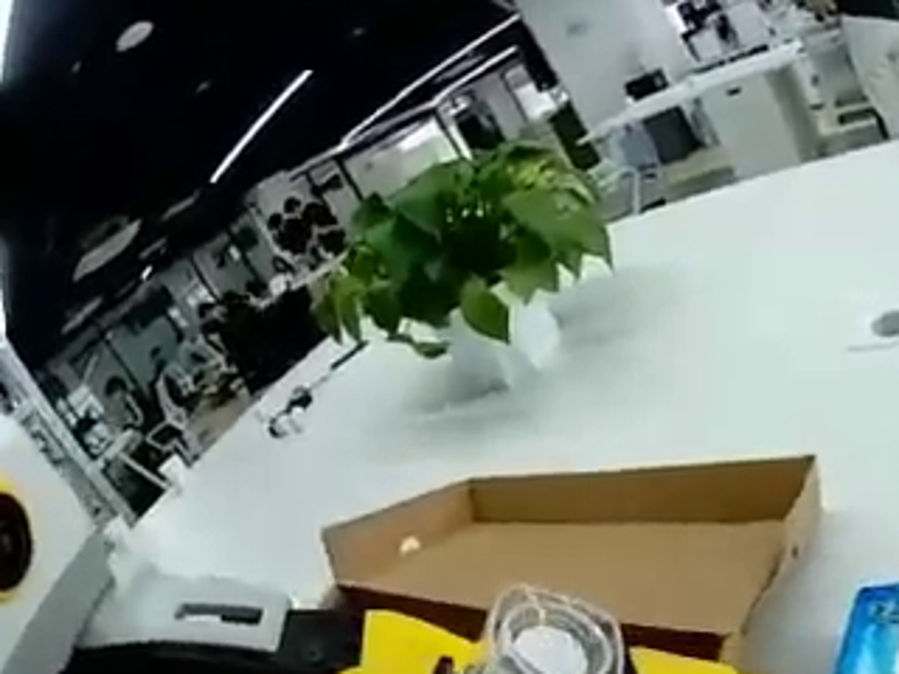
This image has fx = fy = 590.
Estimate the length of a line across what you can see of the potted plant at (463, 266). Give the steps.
Physical size ≈ 23.4 cm
Opposite edges: (460, 351), (469, 157)
Size in the image = sqrt((469 - 460)^2 + (351 - 157)^2) = 194 px
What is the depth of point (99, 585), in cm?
12.9
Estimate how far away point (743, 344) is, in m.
0.557
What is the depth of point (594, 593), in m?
0.290
